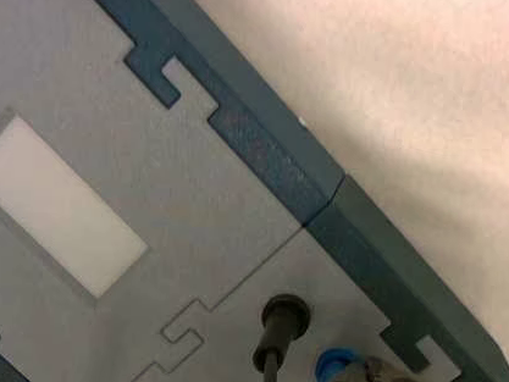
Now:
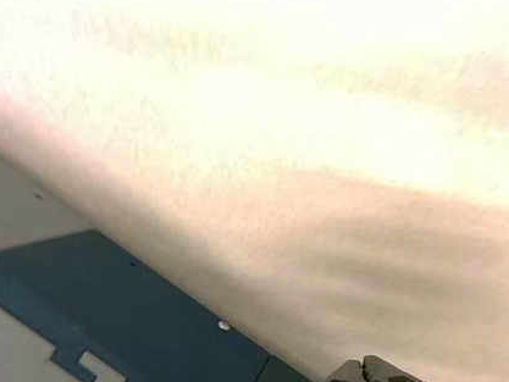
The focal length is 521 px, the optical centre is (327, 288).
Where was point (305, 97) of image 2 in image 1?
out of view
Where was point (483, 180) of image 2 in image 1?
out of view
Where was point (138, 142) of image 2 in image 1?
out of view
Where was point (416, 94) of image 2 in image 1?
out of view
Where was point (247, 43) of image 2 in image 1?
out of view
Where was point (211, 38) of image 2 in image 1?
out of view
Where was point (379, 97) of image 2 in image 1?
out of view
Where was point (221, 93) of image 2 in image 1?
out of view
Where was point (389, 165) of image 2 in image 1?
out of view
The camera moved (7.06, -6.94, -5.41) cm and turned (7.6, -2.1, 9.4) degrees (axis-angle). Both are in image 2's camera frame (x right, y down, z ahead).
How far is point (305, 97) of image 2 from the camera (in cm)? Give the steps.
In image 1: out of view, so can't triangulate
Depth by eye: about 22.8 cm
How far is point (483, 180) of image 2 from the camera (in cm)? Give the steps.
In image 1: out of view, so can't triangulate
Depth by eye: about 22.8 cm
